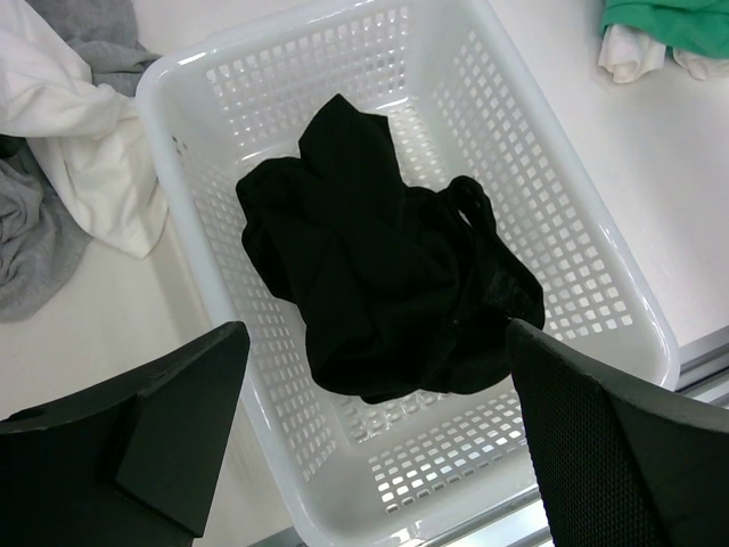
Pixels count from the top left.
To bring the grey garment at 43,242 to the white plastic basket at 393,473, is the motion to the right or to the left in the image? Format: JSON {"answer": "right"}
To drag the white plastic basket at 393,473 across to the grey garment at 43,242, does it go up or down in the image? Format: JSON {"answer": "up"}
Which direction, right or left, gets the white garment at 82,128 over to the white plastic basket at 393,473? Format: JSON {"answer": "right"}
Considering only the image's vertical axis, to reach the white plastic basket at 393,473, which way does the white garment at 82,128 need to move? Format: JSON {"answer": "down"}
